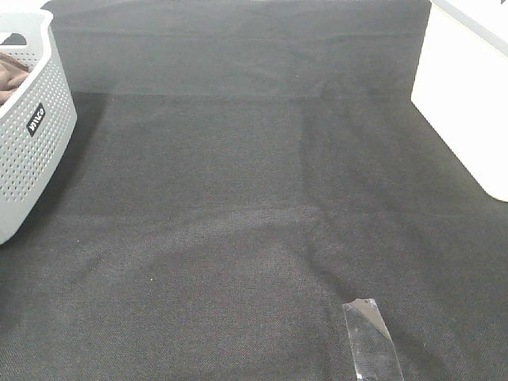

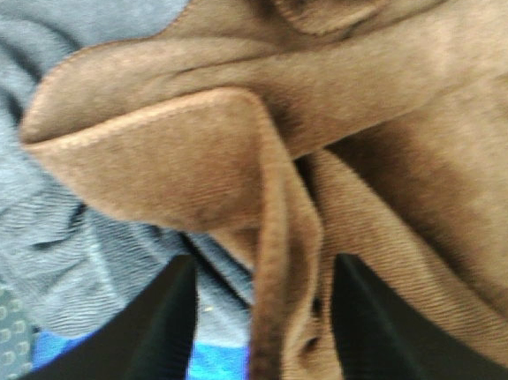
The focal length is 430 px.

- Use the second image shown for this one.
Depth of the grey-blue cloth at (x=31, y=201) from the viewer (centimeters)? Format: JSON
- {"value_cm": 16.0}
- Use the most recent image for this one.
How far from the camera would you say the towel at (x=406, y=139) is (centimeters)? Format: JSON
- {"value_cm": 14.8}
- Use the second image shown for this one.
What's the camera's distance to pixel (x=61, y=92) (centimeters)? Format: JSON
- {"value_cm": 14.7}
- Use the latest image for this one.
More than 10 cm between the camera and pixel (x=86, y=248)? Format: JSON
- {"value": true}
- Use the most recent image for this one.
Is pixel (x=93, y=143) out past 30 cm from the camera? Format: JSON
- {"value": false}
